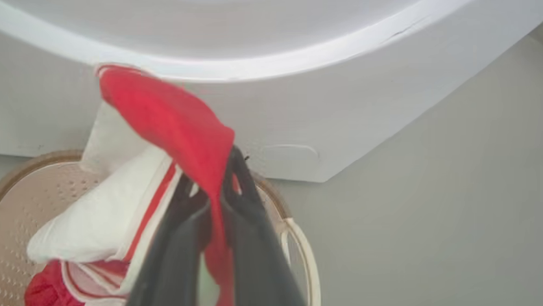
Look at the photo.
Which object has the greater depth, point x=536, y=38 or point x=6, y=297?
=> It's point x=536, y=38.
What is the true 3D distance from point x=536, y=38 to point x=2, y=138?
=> About 158.6 centimetres, straight-line.
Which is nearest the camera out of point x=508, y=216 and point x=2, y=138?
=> Point x=2, y=138 is nearer.
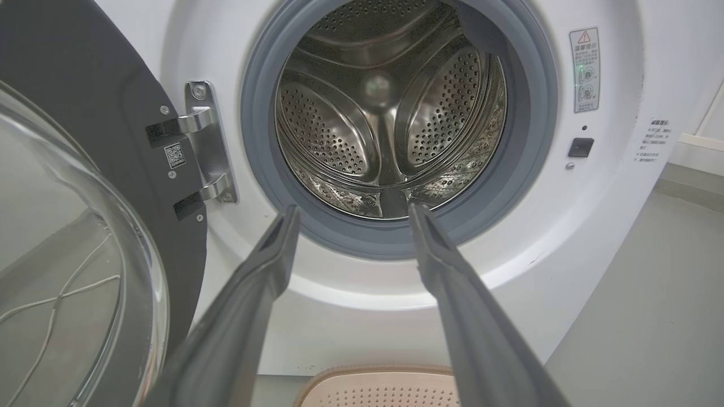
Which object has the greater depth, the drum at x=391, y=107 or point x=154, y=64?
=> It's the drum at x=391, y=107.
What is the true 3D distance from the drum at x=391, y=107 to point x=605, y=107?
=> About 43.8 centimetres, straight-line.
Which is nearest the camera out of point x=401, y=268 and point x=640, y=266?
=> Point x=401, y=268 is nearer.
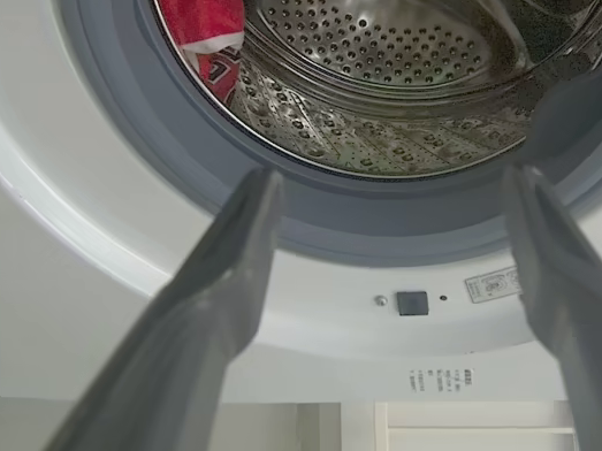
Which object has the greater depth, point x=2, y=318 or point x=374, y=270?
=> It's point x=2, y=318.
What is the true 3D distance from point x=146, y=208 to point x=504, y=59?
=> About 48.1 centimetres, straight-line.
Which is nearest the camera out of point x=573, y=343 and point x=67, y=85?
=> Point x=573, y=343 is nearer.
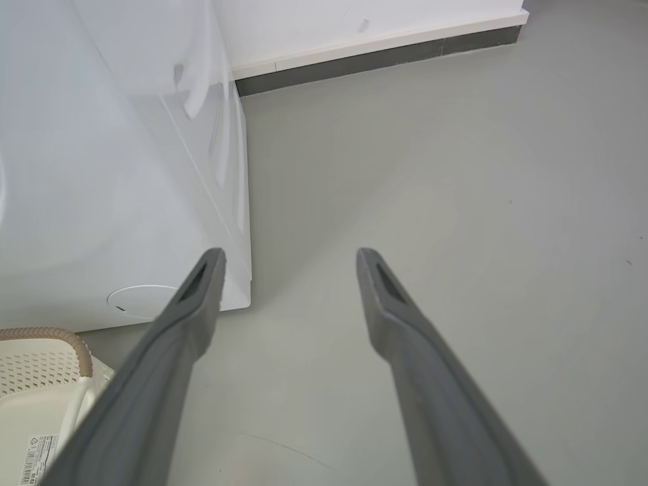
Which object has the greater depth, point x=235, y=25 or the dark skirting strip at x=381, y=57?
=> It's the dark skirting strip at x=381, y=57.
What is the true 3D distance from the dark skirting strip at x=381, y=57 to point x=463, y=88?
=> About 20.6 centimetres, straight-line.
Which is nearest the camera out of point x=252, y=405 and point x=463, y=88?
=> Point x=252, y=405 is nearer.
